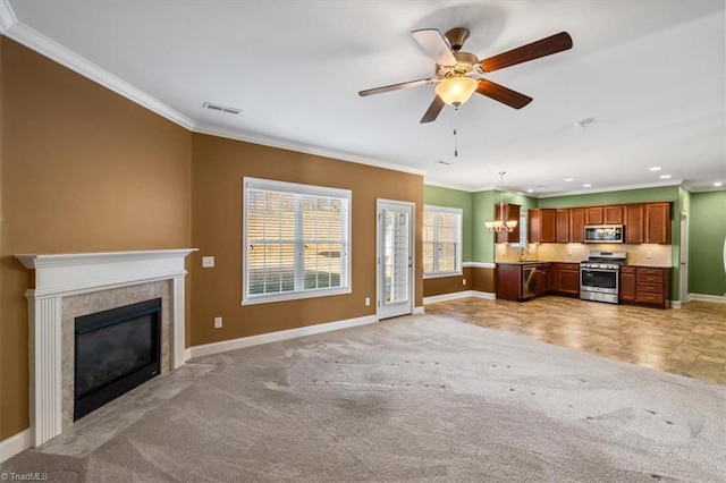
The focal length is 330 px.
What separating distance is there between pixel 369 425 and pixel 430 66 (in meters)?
2.84

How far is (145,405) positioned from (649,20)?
181 inches

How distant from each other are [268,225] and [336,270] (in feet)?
4.26

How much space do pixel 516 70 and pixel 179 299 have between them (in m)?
3.96

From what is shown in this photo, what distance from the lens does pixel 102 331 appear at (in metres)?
2.84

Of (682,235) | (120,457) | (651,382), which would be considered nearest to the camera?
(120,457)

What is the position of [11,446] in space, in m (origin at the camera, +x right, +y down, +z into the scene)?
(-2.29, 1.33, 2.14)

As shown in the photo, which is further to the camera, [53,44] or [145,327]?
[145,327]

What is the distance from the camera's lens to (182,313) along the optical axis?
3.65 metres

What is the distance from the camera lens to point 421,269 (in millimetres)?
6324

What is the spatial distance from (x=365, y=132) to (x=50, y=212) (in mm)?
3130

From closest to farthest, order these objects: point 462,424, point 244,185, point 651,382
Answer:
point 462,424, point 651,382, point 244,185

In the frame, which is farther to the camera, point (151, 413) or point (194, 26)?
point (151, 413)

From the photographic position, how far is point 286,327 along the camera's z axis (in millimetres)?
4621

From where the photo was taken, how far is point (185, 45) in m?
2.36

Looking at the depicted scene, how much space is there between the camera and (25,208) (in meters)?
2.25

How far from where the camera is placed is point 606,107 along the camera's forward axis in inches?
131

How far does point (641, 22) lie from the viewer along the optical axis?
6.70ft

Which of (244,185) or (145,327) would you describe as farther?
(244,185)

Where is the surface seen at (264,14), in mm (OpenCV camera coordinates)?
(-606, -1404, 2027)

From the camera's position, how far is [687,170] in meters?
6.05

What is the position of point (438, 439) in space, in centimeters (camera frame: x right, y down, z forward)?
(53, 140, 233)

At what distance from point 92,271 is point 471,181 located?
7.03 meters
